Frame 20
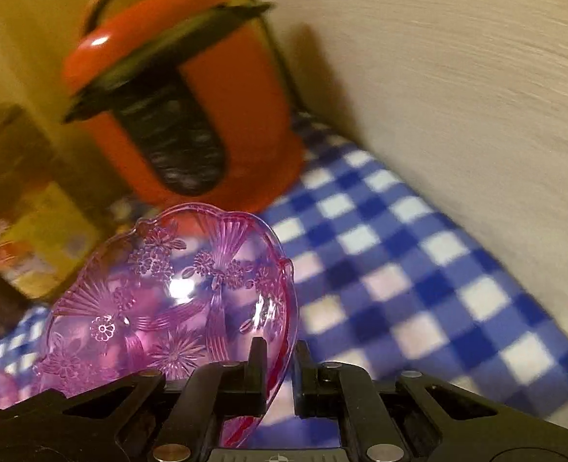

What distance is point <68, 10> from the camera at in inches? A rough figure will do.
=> 15 in
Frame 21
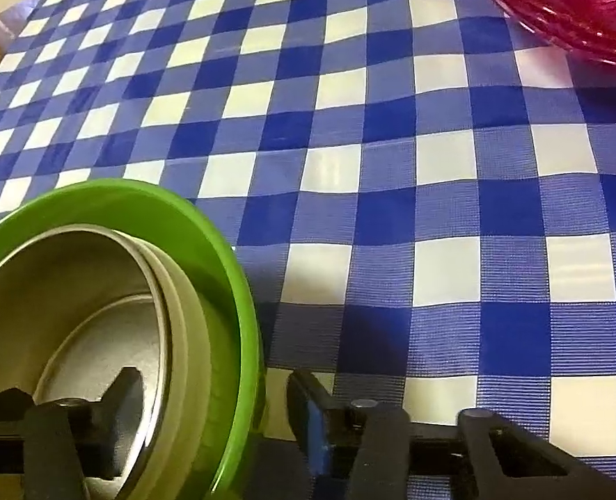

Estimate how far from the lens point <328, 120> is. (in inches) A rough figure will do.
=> 10 in
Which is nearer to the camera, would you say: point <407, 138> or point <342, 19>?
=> point <407, 138>
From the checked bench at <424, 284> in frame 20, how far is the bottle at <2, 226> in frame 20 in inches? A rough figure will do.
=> 17 in
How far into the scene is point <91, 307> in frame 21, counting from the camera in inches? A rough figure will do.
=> 7 in
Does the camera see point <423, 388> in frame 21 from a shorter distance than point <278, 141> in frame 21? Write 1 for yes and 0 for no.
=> 1
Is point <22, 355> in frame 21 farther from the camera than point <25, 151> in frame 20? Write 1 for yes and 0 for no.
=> 0
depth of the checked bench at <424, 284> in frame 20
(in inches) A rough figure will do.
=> 10 in
